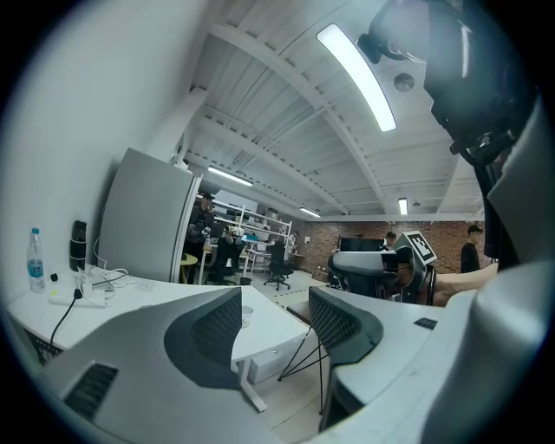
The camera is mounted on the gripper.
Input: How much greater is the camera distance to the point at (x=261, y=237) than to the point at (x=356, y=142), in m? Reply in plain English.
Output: Looks like 3.22m.
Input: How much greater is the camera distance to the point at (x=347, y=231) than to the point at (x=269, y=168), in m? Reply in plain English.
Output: Looks like 1.52m.
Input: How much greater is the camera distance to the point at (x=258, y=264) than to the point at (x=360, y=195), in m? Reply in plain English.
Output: Looks like 1.08m.
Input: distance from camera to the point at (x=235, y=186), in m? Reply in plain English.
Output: I'd say 4.06m.
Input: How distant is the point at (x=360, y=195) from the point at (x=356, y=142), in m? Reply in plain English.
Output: Looks like 2.16m.
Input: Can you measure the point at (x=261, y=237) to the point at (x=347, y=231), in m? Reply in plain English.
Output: Just about 3.37m.
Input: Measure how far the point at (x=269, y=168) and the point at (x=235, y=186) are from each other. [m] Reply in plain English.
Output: It comes to 1.41m.
